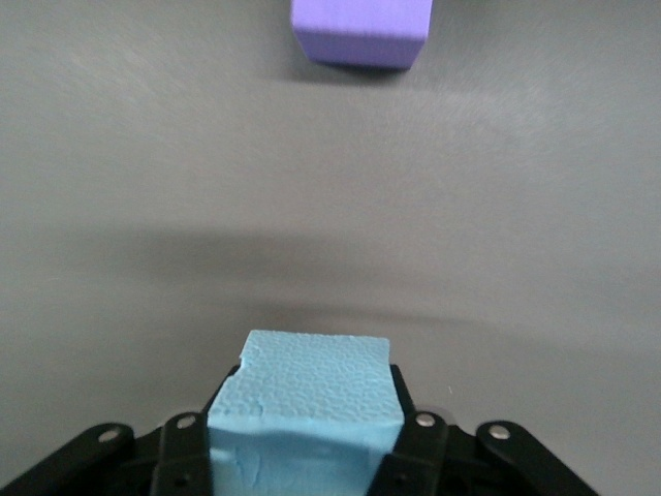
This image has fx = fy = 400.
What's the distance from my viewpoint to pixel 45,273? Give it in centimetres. 27.5cm or so.
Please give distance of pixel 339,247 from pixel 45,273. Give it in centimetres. Estimated: 20.5cm.
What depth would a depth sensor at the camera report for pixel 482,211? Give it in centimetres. Somewhere near 25.1cm.
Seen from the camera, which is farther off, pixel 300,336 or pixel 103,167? I think pixel 103,167.
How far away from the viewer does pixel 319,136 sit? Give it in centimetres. Somewhere near 24.7cm.
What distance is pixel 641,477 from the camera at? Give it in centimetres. Estimated at 28.2cm.
